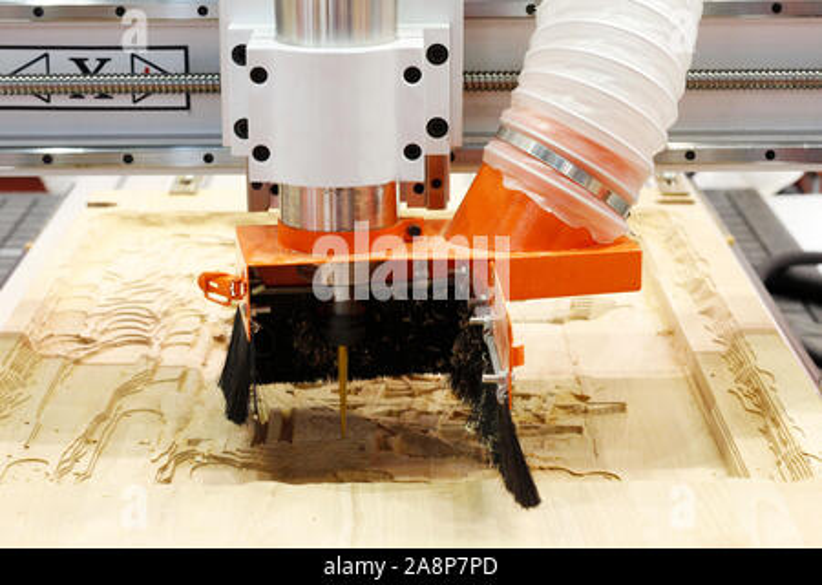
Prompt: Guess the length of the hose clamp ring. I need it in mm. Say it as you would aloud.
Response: one hundred two millimetres

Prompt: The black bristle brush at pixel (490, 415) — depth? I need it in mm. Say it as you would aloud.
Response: one thousand two hundred twenty-one millimetres

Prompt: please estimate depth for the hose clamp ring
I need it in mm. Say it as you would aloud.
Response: one thousand one hundred seventy-three millimetres

